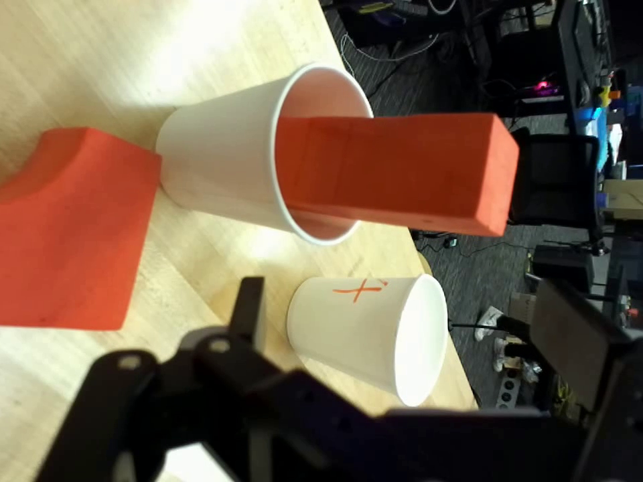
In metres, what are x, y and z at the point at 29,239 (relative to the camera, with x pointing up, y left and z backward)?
(0.000, 0.100, -0.167)

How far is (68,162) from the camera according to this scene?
178mm

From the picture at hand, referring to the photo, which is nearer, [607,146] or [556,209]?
[556,209]

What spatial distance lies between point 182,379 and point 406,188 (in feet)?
0.34

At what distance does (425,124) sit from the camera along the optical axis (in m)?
0.18

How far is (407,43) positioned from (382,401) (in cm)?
271.5

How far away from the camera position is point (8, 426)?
0.664 ft

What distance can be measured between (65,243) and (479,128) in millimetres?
153

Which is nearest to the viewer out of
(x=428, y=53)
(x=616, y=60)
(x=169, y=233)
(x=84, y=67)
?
(x=84, y=67)

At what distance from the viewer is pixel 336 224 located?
0.23 metres

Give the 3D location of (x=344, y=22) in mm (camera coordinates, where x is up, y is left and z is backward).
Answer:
(1058, -111, -2380)

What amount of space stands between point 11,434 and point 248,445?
162 millimetres

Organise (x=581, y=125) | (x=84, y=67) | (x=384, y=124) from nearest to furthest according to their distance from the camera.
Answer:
1. (x=384, y=124)
2. (x=84, y=67)
3. (x=581, y=125)

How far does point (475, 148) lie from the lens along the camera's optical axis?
0.551 ft

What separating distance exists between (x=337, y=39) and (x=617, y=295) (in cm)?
386.3

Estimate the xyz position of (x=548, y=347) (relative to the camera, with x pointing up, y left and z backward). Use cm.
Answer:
(-3.3, -6.9, -15.2)

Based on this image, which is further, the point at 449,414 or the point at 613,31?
the point at 613,31

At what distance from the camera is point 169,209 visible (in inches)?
10.18

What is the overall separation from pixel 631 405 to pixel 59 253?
0.575ft

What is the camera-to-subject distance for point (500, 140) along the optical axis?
173mm

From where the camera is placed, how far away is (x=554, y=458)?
0.278 feet

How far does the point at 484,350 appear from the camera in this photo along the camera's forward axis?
4597 mm

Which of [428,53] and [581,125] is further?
[428,53]
